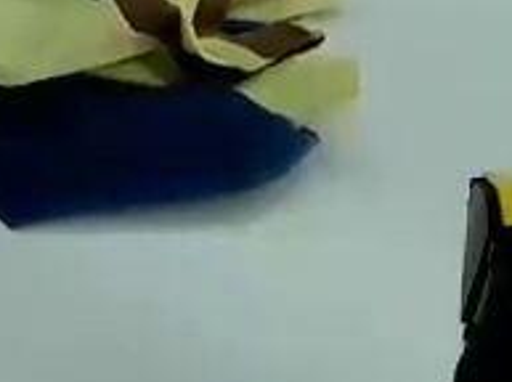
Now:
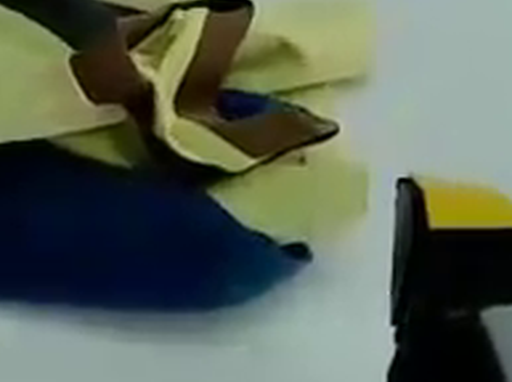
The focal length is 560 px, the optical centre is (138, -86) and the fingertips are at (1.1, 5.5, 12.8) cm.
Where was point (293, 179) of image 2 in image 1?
[297, 73]
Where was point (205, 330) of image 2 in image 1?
[244, 212]
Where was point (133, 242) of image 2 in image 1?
[178, 140]
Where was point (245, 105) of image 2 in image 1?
[248, 27]
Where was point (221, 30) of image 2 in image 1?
out of view
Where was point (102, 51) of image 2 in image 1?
out of view
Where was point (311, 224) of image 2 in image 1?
[316, 110]
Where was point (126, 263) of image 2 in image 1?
[173, 160]
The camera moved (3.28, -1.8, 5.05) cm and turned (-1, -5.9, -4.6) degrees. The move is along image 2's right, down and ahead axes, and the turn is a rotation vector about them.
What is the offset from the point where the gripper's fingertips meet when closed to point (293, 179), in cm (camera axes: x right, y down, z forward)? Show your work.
Same point in image 1: (297, 73)
Lens distortion: too large to triangulate
Depth ≈ 16.3 cm
Right of the camera ≈ 5.0 cm
Down from the camera ≈ 8.6 cm
Offset = (right, down, depth) − fingertips = (5.0, 8.6, 16.3) − (1.1, 5.5, 12.8) = (3.9, 3.1, 3.5) cm
Between the fingers? no
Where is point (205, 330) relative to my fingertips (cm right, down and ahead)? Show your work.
Same point in image 1: (244, 212)
Lens distortion: too large to triangulate
Depth ≈ 15.0 cm
Right of the camera ≈ 2.2 cm
Down from the camera ≈ 14.0 cm
Offset = (right, down, depth) − fingertips = (2.2, 14.0, 15.0) − (1.1, 5.5, 12.8) = (1.1, 8.5, 2.2) cm
Between the fingers? no
